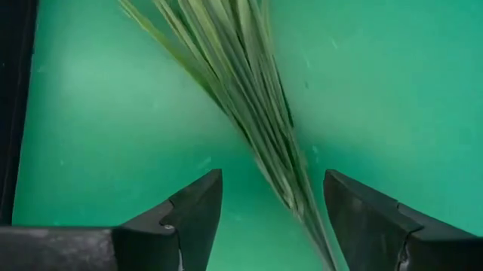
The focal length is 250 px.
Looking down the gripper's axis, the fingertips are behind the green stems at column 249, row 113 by 16 mm.
